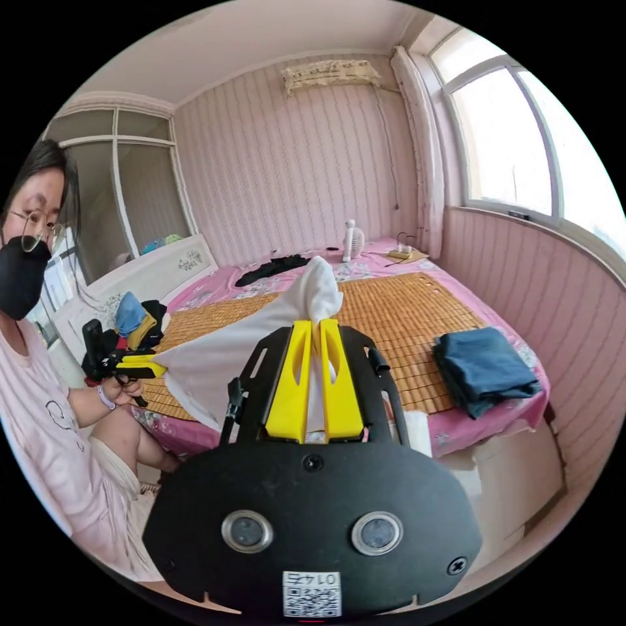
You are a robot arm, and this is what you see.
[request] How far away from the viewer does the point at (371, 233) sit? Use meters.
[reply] 2.01
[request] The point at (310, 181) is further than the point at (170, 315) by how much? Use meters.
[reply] 0.40
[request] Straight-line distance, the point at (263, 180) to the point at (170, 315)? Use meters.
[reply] 1.72
